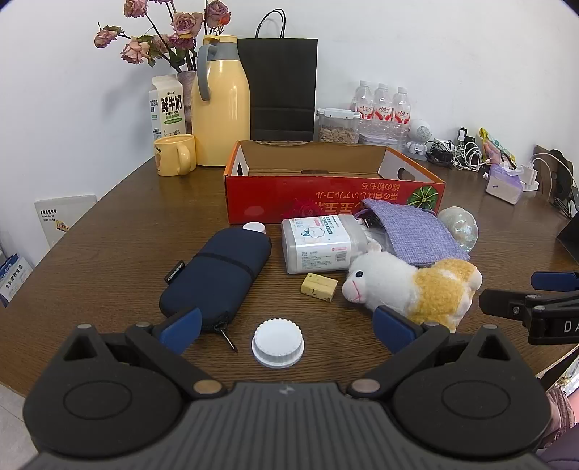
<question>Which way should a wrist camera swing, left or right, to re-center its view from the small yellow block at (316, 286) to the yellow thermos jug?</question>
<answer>Left</answer>
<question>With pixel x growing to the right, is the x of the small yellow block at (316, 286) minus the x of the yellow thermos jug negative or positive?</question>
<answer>Positive</answer>
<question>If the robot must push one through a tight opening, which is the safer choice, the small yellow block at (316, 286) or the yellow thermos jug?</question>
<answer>The small yellow block</answer>
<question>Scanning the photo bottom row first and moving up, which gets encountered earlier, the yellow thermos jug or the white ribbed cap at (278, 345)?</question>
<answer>The white ribbed cap</answer>
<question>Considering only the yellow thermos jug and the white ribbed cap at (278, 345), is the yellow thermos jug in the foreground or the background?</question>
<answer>The background</answer>
